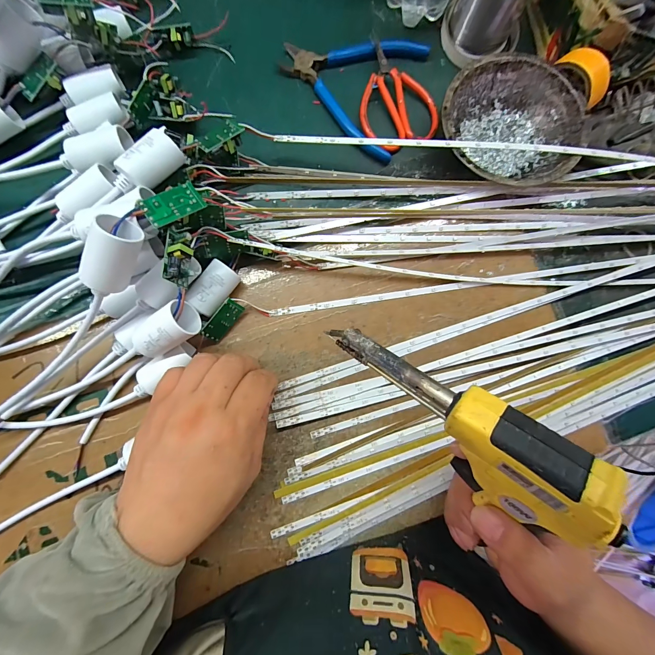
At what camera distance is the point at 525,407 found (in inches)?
11.29

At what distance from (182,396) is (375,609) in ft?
0.613

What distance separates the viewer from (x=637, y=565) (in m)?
1.066

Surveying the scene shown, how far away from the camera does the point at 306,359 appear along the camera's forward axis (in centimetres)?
27.9

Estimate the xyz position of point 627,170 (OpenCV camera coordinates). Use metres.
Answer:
(0.286, -0.150, 0.302)

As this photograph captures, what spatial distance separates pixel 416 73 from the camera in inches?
12.85

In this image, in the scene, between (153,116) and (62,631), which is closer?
(62,631)

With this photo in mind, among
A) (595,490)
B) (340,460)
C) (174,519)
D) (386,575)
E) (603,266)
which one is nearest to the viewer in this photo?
(595,490)

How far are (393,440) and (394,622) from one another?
0.116 meters

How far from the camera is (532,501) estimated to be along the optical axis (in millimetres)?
169

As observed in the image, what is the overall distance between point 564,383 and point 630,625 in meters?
0.168

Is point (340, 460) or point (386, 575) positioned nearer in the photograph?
point (386, 575)

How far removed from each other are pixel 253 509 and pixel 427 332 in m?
0.213

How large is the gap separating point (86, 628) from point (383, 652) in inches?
6.37

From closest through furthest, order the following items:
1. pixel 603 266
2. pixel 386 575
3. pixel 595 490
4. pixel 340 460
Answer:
pixel 595 490
pixel 386 575
pixel 340 460
pixel 603 266

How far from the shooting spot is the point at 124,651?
17.1 cm

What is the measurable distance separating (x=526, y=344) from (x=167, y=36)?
1.432 ft

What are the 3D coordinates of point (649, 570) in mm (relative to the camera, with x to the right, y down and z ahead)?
(1065, 803, 1047)

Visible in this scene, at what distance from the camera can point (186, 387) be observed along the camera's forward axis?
8.25 inches

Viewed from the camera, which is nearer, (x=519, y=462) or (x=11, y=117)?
(x=519, y=462)

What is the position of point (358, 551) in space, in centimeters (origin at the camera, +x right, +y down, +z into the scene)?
(2.4, 17.1, 24.2)

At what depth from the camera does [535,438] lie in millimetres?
161

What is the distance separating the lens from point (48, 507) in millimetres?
251
